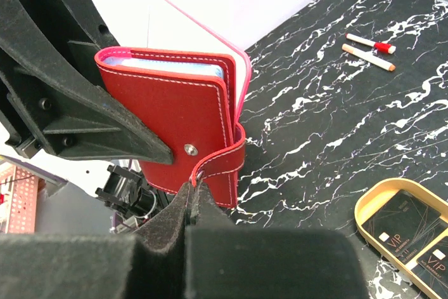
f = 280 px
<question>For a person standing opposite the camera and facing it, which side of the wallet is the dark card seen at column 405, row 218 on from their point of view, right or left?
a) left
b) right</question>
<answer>a) left</answer>
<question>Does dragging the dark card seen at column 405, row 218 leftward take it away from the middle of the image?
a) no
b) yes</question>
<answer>a) no</answer>
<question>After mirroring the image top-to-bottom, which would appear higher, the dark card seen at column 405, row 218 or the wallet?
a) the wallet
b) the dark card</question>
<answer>b) the dark card</answer>
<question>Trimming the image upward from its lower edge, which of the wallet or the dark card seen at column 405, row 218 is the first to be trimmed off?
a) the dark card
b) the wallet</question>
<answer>a) the dark card</answer>
